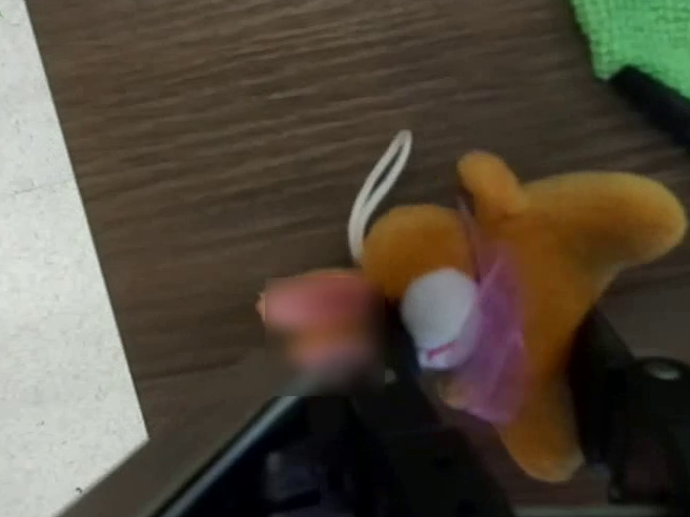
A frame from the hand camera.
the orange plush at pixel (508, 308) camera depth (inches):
5.7
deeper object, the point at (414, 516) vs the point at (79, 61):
point at (79, 61)
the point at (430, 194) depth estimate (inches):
7.0
